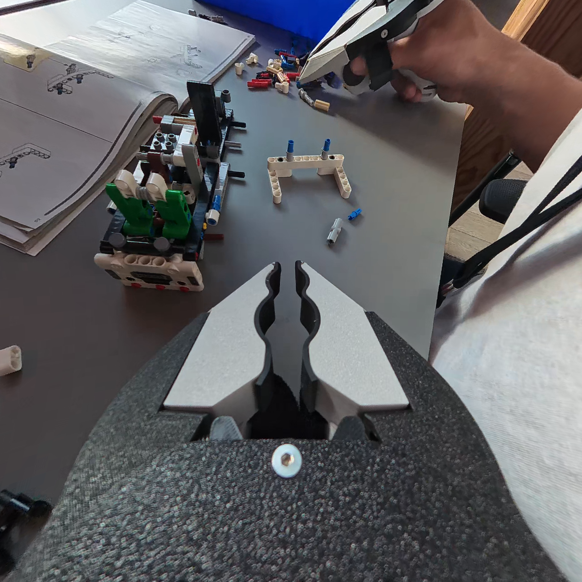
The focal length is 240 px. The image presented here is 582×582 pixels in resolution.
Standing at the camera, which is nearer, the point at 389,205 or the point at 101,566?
the point at 101,566

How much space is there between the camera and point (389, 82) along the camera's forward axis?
32.3cm

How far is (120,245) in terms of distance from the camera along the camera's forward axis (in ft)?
0.448

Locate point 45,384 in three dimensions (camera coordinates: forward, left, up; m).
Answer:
(0.140, 0.141, -0.054)

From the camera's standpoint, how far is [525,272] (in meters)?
0.159

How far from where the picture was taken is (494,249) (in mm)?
190

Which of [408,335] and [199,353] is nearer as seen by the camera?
[199,353]

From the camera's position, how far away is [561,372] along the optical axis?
0.115m

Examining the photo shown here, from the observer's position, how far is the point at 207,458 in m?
0.050

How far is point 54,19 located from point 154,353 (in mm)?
456

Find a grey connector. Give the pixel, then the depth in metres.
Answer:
(334,231), 0.199 metres

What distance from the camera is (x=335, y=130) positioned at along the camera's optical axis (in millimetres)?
268

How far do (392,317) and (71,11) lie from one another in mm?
545

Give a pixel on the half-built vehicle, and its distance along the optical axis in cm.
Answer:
(163, 201), 14.1 cm

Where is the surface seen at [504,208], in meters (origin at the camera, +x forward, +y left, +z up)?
(0.318, -0.279, 0.108)

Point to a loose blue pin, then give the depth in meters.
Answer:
(355, 214), 0.213 meters

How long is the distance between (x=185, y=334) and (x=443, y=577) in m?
0.083

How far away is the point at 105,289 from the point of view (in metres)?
0.167

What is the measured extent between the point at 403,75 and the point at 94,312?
1.263 ft
